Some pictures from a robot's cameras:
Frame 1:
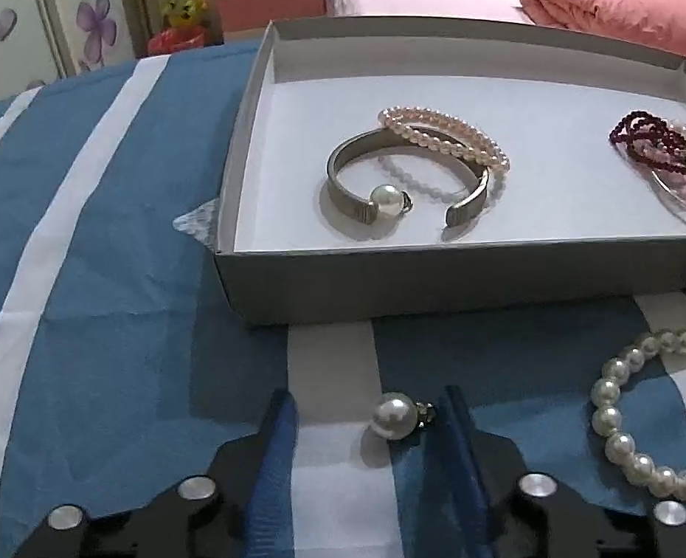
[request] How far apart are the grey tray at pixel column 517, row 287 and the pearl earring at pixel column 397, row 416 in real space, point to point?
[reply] 5.6 centimeters
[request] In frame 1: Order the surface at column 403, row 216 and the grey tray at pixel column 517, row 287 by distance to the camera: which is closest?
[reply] the grey tray at pixel column 517, row 287
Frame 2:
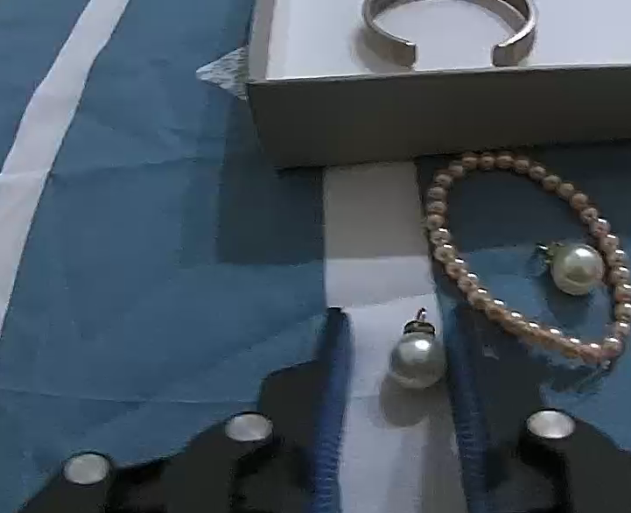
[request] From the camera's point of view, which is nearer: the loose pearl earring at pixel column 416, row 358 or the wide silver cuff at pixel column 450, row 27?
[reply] the loose pearl earring
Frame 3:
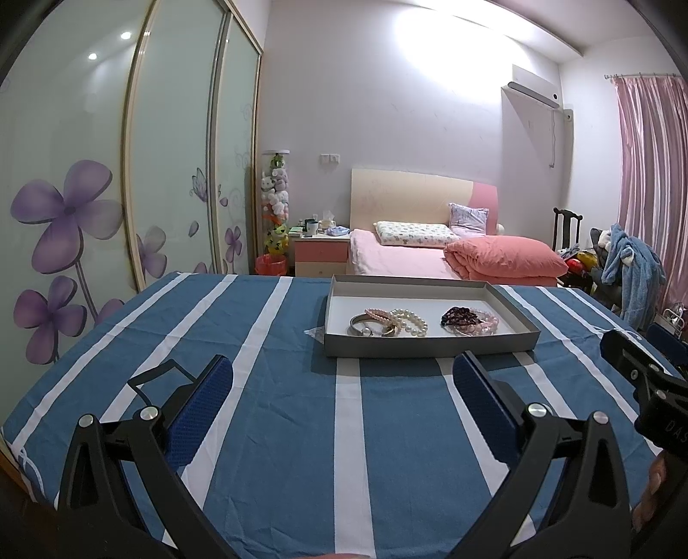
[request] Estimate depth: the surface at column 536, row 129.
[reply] 206.2 centimeters
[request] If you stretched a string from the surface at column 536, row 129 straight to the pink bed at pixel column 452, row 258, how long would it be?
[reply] 219.4 centimeters
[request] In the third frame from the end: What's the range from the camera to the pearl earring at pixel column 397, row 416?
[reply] 11.9 centimeters
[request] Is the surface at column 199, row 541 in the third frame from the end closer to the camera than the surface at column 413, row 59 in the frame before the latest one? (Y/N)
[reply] Y
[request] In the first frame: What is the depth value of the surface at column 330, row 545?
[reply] 10.3 centimeters
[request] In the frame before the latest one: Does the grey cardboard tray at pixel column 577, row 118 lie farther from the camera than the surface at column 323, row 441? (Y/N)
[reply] Y
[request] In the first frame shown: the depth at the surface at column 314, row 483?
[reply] 11.5 centimeters
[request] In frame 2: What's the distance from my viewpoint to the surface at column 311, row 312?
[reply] 13.8 centimeters
